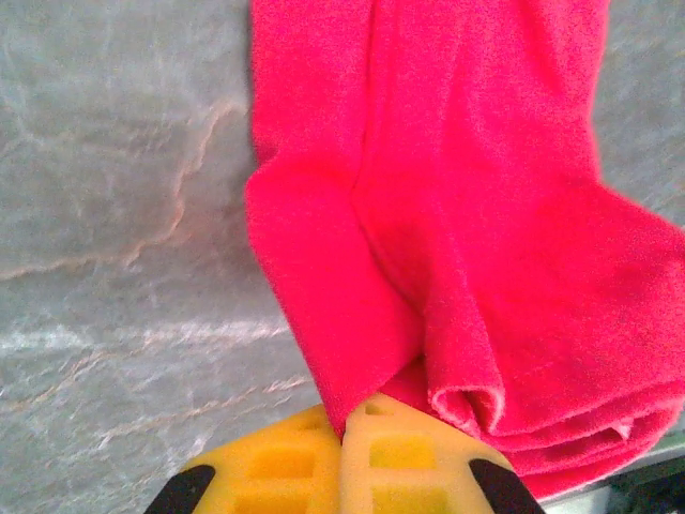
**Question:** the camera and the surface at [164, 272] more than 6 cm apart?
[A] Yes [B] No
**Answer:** A

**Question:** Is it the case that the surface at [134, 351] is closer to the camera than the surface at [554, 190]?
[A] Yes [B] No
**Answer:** A

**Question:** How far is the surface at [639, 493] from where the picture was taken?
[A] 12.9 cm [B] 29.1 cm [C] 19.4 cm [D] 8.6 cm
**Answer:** B

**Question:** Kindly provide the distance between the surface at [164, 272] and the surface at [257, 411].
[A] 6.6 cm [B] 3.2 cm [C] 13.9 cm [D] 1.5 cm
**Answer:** A

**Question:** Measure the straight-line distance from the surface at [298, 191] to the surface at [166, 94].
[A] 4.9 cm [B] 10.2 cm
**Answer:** A

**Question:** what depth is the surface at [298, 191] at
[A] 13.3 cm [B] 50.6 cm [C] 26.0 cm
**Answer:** A

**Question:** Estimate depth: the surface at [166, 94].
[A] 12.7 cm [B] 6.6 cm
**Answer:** A

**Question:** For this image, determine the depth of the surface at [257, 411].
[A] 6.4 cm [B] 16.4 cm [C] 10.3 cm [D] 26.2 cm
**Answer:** B

